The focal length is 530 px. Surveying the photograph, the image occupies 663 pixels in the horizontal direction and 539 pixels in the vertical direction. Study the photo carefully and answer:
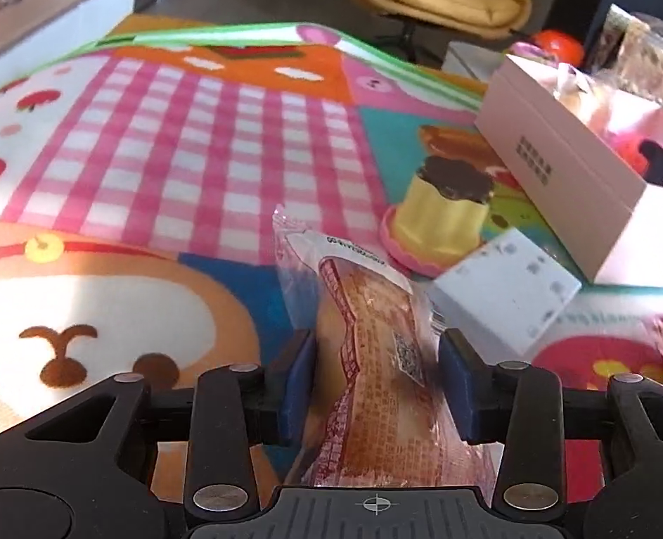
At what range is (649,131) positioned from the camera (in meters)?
0.427

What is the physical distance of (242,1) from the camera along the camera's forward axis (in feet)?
8.154

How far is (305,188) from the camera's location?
0.278 m

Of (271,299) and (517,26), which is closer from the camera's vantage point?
(271,299)

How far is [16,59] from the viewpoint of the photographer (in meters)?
1.029

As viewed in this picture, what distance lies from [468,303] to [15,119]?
0.264 metres

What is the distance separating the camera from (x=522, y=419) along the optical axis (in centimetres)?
8.1

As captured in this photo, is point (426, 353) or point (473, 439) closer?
point (473, 439)

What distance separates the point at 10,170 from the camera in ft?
0.723

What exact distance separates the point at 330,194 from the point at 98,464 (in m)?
0.225

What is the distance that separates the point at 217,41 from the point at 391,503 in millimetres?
427

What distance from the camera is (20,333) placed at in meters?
0.160

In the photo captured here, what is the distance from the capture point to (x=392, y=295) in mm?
140

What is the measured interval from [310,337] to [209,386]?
0.138 ft

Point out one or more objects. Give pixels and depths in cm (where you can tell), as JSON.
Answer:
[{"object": "clear-wrapped bread packet", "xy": [375, 337]}, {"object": "colourful play mat", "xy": [148, 146], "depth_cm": 26.3}]

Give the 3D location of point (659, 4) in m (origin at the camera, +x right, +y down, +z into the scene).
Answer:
(1.460, -1.164, 1.802)

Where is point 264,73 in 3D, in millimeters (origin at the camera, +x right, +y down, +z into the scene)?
(-54, -151, 388)

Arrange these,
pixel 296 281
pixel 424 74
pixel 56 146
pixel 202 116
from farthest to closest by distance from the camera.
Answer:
pixel 424 74, pixel 202 116, pixel 56 146, pixel 296 281
